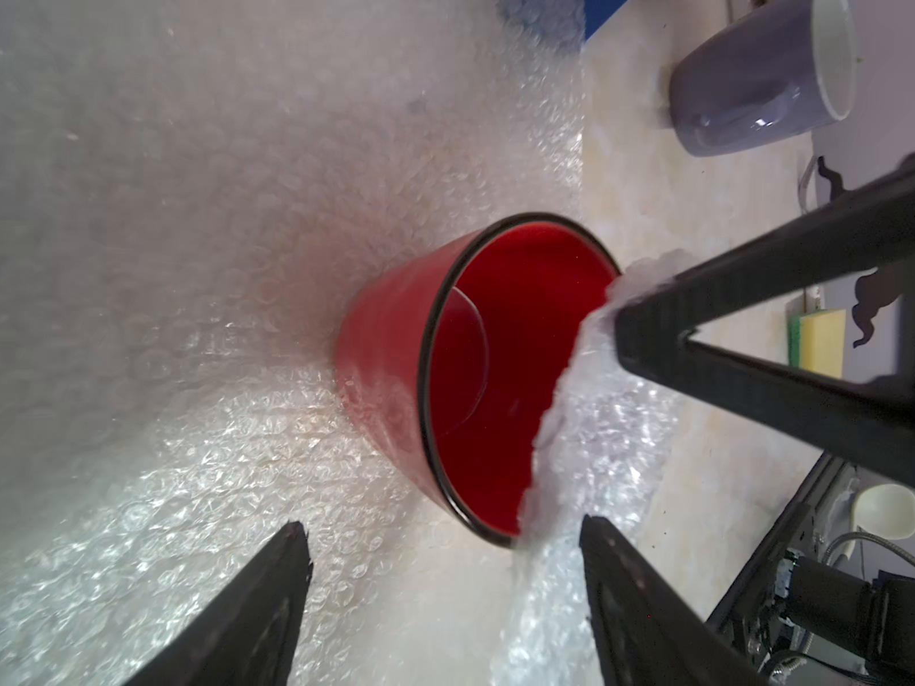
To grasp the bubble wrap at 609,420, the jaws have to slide right.
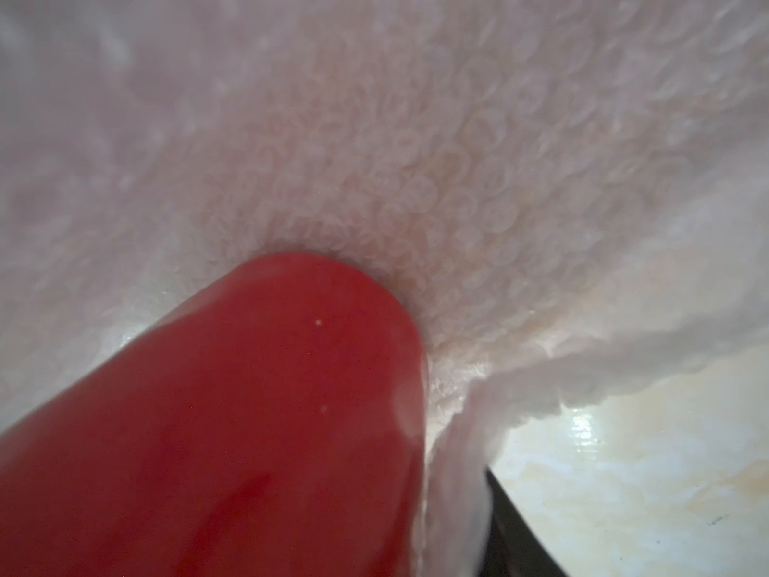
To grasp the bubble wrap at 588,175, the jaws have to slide right.
